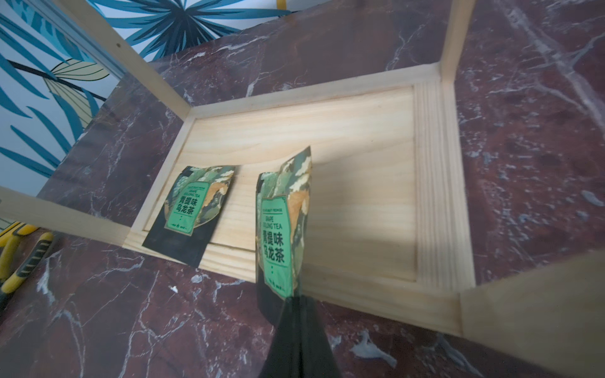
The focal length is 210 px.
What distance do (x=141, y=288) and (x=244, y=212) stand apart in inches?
5.74

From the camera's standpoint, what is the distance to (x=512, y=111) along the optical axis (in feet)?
0.53

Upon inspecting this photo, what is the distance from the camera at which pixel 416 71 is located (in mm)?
180

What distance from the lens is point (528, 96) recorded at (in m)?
0.16

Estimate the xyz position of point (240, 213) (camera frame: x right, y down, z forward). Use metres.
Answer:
(-0.051, 0.023, 0.192)

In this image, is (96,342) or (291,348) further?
(96,342)

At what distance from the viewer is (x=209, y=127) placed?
26.9 centimetres

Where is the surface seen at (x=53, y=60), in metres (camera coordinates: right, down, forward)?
(-0.571, -0.274, 0.496)

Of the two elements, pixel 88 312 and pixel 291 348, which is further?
pixel 88 312

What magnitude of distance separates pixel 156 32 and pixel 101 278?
0.49 meters

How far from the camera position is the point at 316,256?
150 mm

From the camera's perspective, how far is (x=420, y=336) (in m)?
0.13

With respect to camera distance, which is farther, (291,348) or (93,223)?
(93,223)

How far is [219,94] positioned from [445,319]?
35.7 centimetres

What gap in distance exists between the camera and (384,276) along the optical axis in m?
0.13

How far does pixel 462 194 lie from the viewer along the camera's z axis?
0.13 meters

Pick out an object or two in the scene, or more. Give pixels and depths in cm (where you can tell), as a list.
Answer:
- shelf (360,289): 12.9 cm
- green tea bag (281,229)

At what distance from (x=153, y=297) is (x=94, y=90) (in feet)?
2.07
